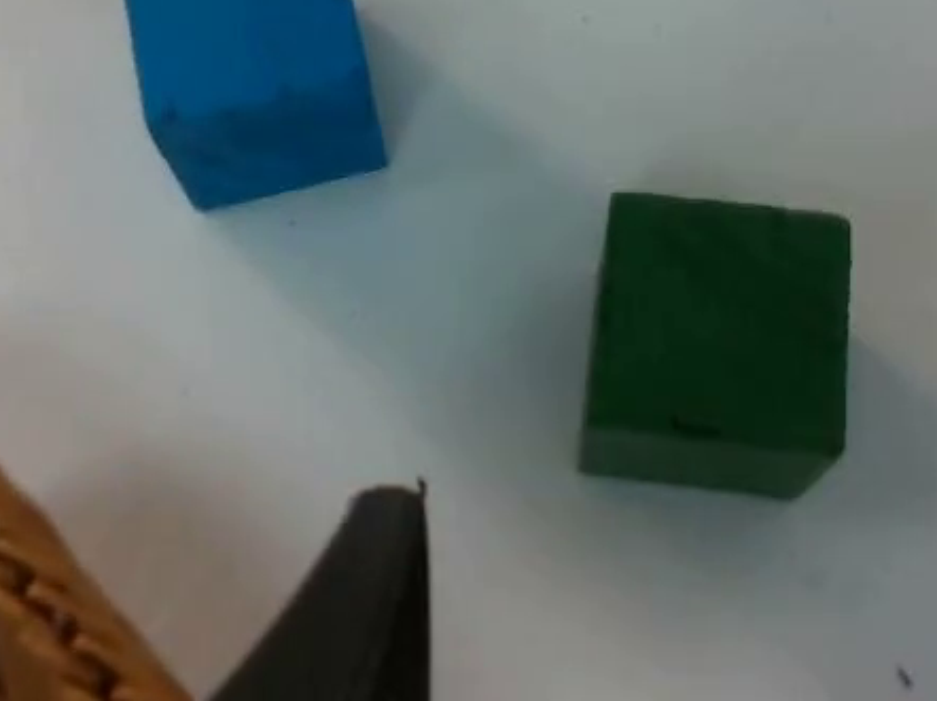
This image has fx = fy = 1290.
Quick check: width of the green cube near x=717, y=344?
approx. 48 millimeters
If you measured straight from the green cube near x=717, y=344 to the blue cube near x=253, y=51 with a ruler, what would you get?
approx. 113 millimeters
